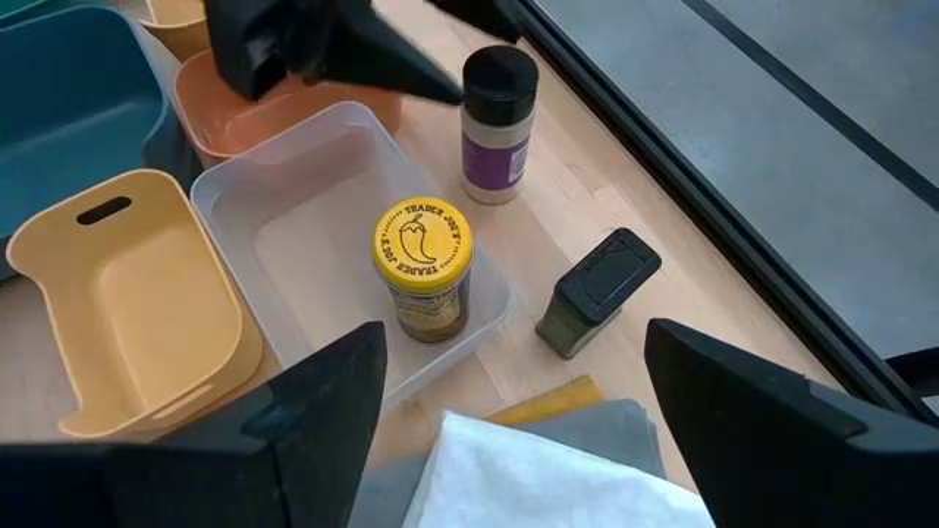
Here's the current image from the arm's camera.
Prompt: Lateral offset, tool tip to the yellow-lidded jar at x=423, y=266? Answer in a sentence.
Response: The lateral move that lines the hand up with the yellow-lidded jar at x=423, y=266 is 0.032 m to the left.

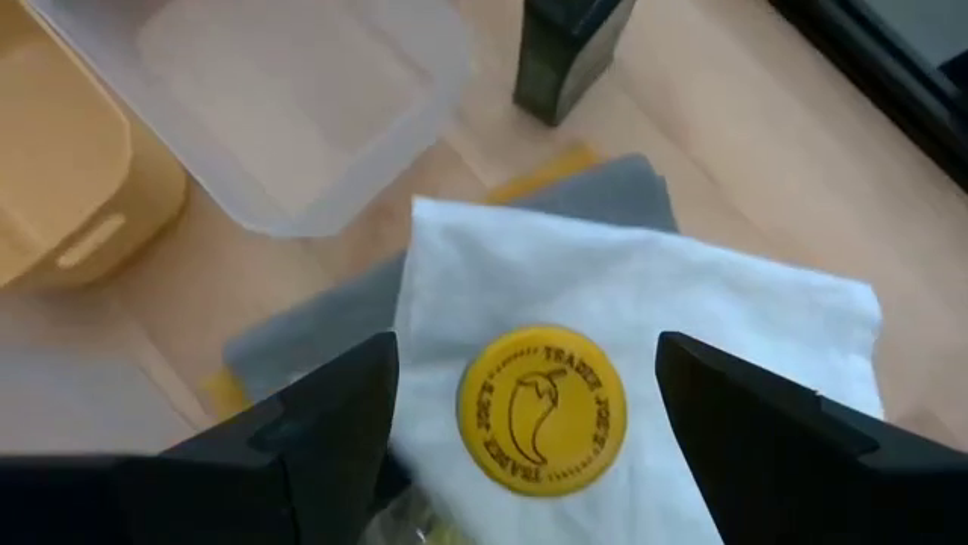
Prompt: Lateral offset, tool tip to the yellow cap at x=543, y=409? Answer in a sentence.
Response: The lateral move that lines the hand up with the yellow cap at x=543, y=409 is 0.006 m to the right.

